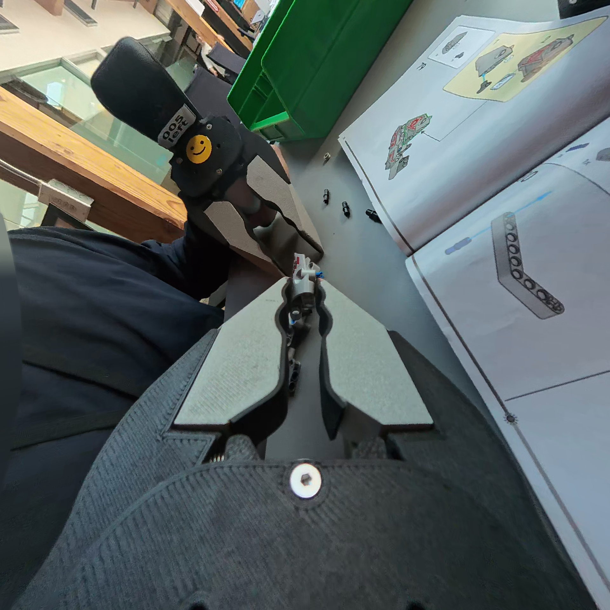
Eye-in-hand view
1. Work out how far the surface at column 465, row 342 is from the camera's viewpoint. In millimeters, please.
It's about 108 millimeters away.
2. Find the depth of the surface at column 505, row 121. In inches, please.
Roughly 5.0 inches from the viewpoint.
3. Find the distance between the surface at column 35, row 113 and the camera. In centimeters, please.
The surface at column 35, row 113 sits about 75.8 centimeters away.
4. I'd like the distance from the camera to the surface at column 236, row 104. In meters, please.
I'd say 0.435 meters.
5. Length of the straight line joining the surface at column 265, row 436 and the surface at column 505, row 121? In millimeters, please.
Best guess: 179 millimeters.
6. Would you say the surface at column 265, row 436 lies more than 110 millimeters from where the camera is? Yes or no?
no
